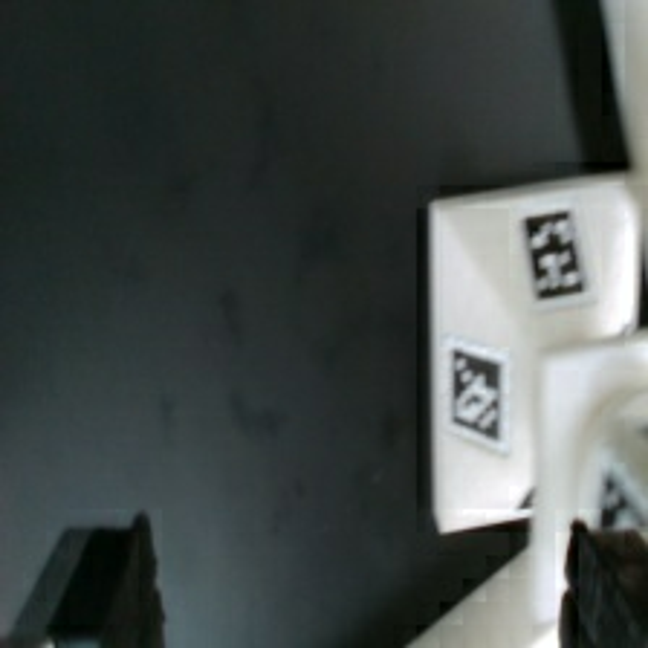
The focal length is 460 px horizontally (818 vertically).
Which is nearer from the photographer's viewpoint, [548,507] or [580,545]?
[580,545]

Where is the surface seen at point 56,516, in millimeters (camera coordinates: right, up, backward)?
(-121, -49, -203)

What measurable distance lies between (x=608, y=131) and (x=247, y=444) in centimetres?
17.0

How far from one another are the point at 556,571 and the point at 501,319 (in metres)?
0.06

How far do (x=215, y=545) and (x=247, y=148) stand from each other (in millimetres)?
104

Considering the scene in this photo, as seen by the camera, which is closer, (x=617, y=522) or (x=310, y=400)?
(x=617, y=522)

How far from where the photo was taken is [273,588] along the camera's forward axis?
0.22m

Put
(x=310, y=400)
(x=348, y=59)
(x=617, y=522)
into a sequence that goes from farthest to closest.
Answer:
(x=310, y=400)
(x=348, y=59)
(x=617, y=522)

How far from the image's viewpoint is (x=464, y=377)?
193 millimetres

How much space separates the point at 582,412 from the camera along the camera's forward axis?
0.460ft

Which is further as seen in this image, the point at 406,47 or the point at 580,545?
the point at 406,47

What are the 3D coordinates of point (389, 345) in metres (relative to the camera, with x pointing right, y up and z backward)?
(0.027, -0.007, -0.200)

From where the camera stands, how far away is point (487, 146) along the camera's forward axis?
0.19m

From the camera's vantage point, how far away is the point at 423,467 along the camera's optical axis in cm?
21.3

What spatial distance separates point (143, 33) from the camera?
169 millimetres

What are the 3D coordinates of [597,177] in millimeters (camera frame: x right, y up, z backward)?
(111, 33, -189)

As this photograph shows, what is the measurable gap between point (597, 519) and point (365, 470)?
98 mm

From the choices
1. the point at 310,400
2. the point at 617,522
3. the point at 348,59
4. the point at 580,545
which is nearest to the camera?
the point at 580,545

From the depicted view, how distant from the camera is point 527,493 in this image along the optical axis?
19.1cm

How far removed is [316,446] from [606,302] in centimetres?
12.2

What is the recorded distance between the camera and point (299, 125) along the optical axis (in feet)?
0.59

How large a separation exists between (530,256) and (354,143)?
73 millimetres

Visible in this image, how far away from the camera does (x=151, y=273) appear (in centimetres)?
18.6
